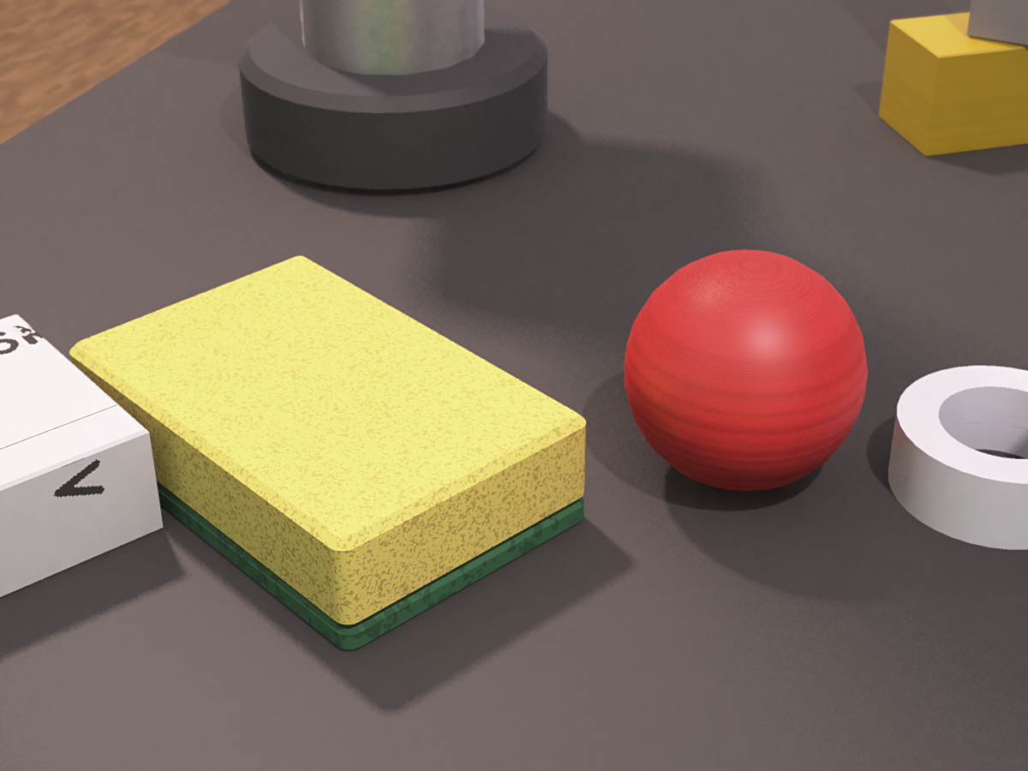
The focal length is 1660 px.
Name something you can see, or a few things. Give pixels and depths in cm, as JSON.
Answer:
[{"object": "ball", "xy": [745, 370], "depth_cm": 37.3}]

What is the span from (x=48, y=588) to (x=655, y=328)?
0.498 feet

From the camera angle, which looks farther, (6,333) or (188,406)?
(6,333)

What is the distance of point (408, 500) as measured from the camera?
0.356 meters

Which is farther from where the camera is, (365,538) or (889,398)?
(889,398)

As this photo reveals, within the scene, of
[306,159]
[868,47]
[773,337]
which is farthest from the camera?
[868,47]

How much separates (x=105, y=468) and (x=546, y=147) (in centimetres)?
25.4

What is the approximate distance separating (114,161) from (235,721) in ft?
0.950

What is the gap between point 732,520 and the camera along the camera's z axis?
399 millimetres

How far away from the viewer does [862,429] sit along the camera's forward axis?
432 millimetres

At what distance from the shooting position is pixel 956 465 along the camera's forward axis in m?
0.385

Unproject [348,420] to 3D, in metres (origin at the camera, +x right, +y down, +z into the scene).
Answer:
(-0.038, 0.008, 0.383)

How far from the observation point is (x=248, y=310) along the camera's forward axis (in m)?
0.426

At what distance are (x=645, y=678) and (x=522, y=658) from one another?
0.089 feet

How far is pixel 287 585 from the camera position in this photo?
0.369 metres

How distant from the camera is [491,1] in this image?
716 millimetres

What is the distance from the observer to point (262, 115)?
0.556 meters

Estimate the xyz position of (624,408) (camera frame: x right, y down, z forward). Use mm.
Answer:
(29, 6, 441)
